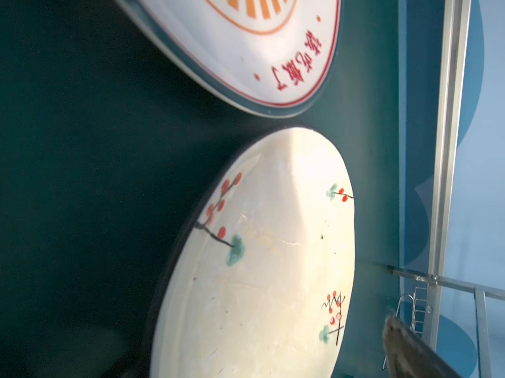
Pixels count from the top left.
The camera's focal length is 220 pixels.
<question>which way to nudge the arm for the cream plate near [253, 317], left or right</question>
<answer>left</answer>
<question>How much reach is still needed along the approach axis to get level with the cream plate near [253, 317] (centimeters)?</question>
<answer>approx. 2.5 cm</answer>
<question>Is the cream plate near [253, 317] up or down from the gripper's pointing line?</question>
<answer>down</answer>
